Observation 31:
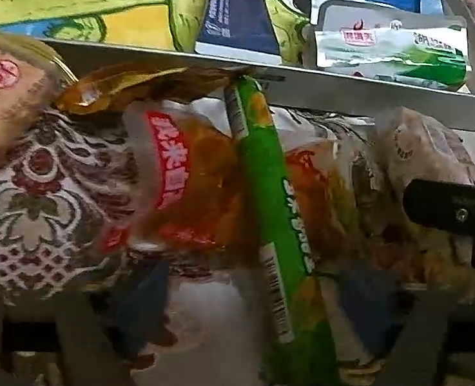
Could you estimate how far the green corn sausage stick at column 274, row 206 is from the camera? roughly 6.8 in
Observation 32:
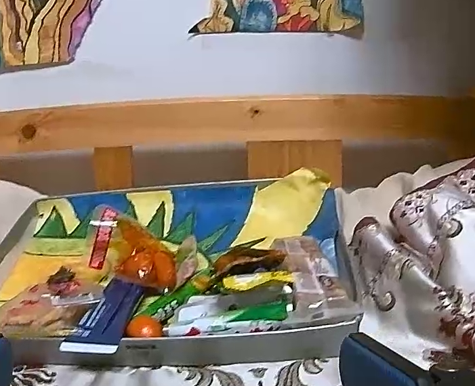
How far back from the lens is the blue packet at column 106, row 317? roughly 15.1 in
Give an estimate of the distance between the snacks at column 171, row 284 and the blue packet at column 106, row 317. roughly 2.7 in
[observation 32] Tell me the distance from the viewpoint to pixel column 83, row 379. roughly 14.1 in
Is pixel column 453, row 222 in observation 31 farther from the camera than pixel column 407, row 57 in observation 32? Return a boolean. false
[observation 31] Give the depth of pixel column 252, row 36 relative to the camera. roughly 9.8 in
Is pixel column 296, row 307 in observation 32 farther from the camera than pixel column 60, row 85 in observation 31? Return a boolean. true
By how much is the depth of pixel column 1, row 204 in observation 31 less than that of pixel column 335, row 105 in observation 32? 16.7 in
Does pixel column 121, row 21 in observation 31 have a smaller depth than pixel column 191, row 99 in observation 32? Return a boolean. true
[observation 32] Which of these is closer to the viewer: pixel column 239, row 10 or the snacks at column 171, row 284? the snacks at column 171, row 284
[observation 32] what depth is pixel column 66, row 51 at roughly 25.2 in
